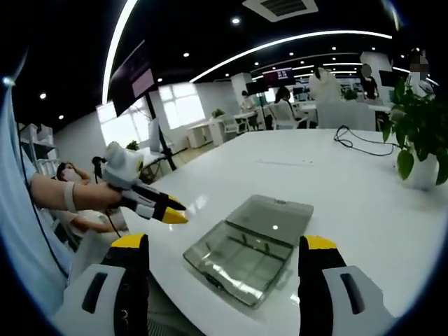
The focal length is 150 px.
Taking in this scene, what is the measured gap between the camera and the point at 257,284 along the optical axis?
7.37 inches

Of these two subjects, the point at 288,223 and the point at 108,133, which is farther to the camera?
the point at 108,133

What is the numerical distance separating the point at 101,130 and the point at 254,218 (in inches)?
191.73

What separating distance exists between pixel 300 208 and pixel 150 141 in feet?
3.54

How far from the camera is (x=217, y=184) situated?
556 mm

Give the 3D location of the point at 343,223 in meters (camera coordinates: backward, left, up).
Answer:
(-0.223, -0.250, -0.110)

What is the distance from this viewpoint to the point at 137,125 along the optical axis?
154.10 inches

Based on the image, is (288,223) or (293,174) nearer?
(288,223)

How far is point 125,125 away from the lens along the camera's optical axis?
3.66 m

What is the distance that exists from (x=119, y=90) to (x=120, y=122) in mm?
3761

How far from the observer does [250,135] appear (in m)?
1.19

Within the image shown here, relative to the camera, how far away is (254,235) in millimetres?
251

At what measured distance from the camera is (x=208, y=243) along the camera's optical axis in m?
0.27

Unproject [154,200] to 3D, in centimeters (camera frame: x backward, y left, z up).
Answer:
(-28.2, 14.7, -6.1)

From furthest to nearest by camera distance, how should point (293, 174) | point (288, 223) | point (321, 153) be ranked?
point (321, 153) → point (293, 174) → point (288, 223)

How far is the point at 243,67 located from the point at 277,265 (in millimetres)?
6042

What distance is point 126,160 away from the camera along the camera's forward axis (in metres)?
0.21
